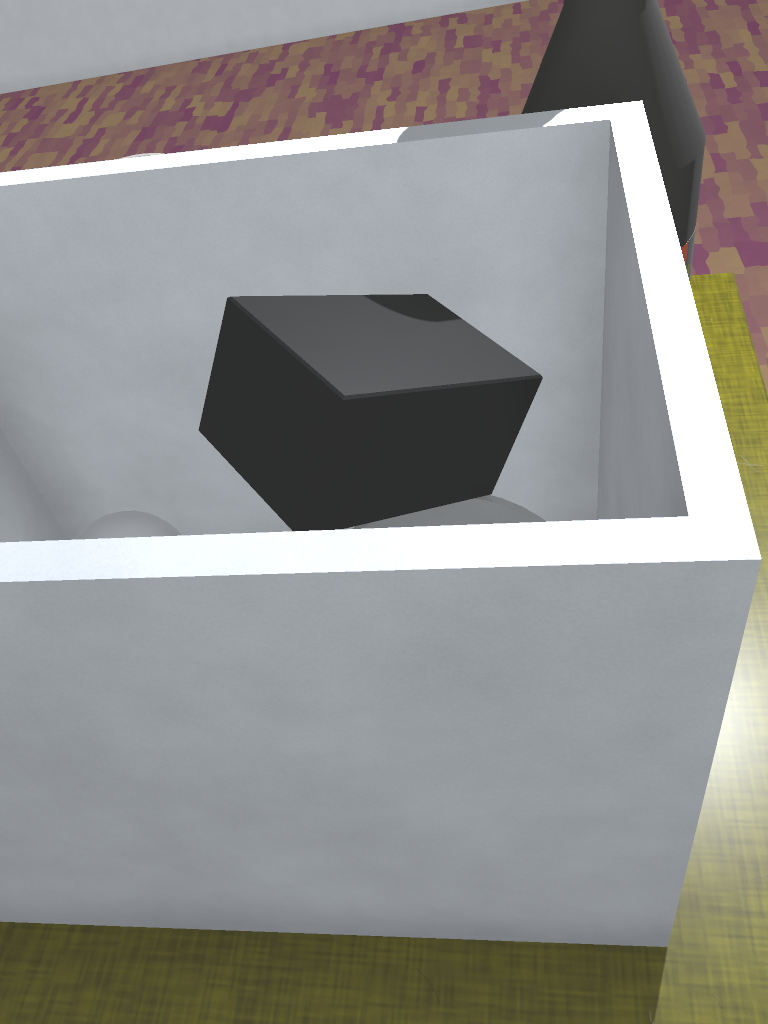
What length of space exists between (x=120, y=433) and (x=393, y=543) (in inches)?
10.72

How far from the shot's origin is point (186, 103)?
3166 mm

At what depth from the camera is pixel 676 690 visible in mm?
202

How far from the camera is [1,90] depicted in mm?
3505

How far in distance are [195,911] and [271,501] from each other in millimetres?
173

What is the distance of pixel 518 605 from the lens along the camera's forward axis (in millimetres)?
184

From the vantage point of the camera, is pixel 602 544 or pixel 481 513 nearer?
pixel 602 544

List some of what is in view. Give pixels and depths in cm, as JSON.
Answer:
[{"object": "box", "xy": [361, 405], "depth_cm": 24.4}]

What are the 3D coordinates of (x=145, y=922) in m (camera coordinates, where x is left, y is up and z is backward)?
(0.094, -0.162, -0.355)

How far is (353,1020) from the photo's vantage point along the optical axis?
1.065 ft

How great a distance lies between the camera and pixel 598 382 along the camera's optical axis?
14.81 inches

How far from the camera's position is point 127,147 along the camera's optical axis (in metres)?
2.98

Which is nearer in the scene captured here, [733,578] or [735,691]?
[733,578]

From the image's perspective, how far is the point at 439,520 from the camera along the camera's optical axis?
0.33 metres

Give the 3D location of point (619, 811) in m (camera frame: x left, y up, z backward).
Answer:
(-0.065, -0.083, -0.249)

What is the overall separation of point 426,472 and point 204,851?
0.472 ft

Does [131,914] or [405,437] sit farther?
[131,914]

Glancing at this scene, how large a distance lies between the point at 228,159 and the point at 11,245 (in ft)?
0.32
